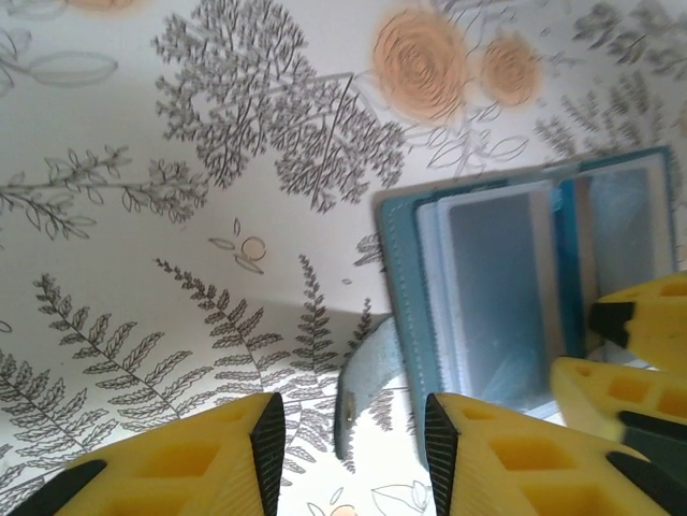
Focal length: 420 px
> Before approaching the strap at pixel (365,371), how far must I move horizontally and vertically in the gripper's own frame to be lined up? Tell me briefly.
The gripper should go 0.4 cm right and 2.8 cm down.
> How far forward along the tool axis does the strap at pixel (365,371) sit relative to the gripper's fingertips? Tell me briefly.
4.6 cm along the approach axis.
